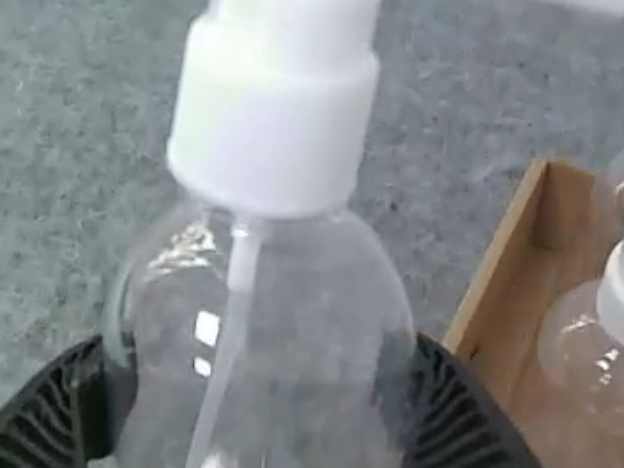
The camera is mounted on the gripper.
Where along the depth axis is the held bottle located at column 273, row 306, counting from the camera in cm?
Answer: 11.5 cm
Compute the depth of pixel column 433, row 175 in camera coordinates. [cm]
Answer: 45.7 cm
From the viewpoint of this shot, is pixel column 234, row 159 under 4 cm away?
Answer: no
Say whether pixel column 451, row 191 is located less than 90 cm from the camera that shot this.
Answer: yes
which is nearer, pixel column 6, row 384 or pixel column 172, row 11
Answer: pixel column 6, row 384
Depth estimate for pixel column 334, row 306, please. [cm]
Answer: 11.8 cm
